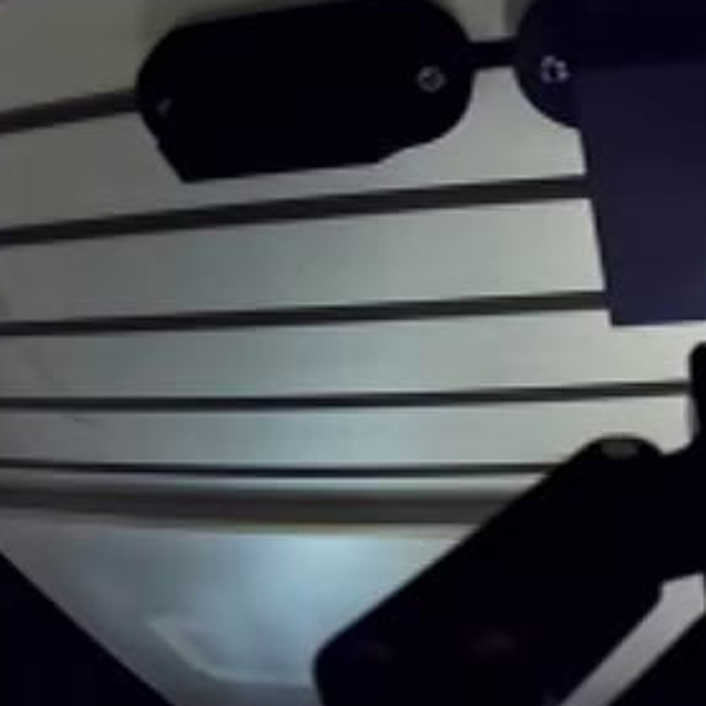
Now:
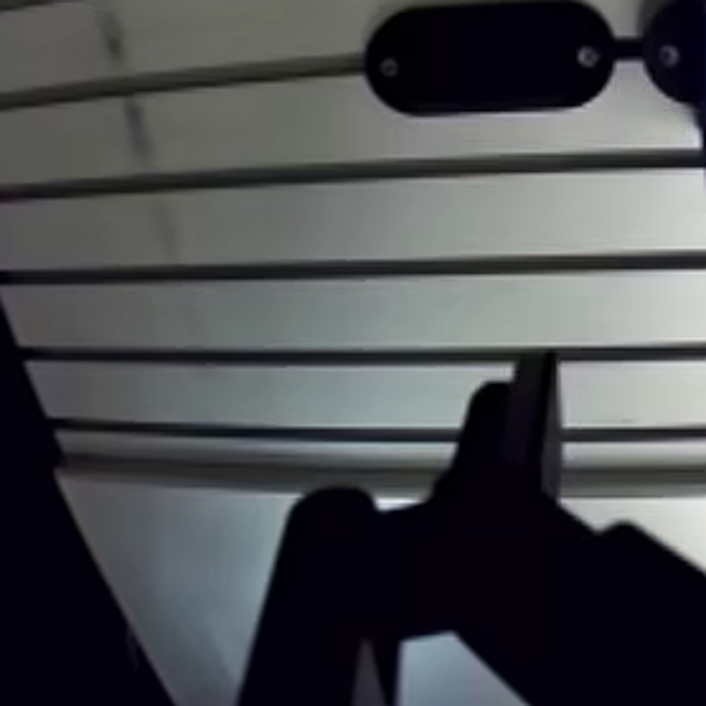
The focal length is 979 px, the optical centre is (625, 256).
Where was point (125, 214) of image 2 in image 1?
out of view
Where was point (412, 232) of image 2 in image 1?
[260, 281]
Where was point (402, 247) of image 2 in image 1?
[252, 297]
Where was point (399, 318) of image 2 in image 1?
[270, 366]
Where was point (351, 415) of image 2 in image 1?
[243, 454]
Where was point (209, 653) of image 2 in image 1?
[163, 648]
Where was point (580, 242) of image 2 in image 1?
[470, 284]
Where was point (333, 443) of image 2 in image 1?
[232, 477]
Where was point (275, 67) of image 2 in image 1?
[51, 103]
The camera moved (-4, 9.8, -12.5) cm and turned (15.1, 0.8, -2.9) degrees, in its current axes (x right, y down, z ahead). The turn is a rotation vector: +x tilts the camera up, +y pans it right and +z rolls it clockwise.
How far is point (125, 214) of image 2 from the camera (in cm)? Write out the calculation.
In image 1: out of view, so can't triangulate
Estimated depth: about 43.8 cm
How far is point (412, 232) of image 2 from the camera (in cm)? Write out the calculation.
In image 1: (260, 281)
Lens distortion: too large to triangulate
Estimated depth: about 44.1 cm
